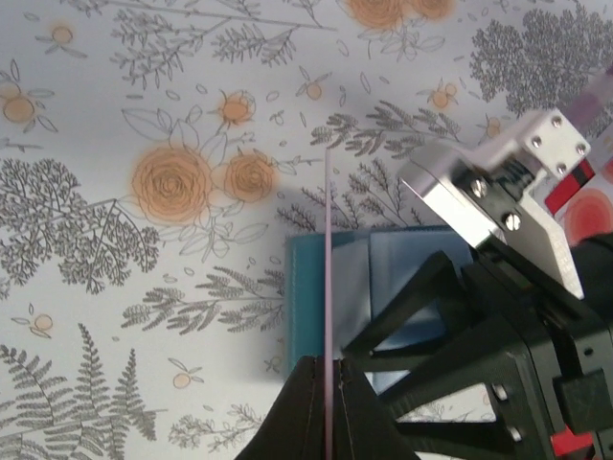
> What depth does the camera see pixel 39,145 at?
Approx. 20.4 cm.
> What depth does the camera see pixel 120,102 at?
Approx. 21.5 cm.
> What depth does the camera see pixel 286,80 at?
Approx. 24.1 cm.
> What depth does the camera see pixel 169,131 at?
Approx. 22.2 cm.
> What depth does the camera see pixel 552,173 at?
Approx. 14.6 cm.
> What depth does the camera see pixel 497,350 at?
Approx. 14.9 cm.
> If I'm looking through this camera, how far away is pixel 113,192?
Approx. 21.4 cm.
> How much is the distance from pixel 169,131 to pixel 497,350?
Approx. 18.7 cm.
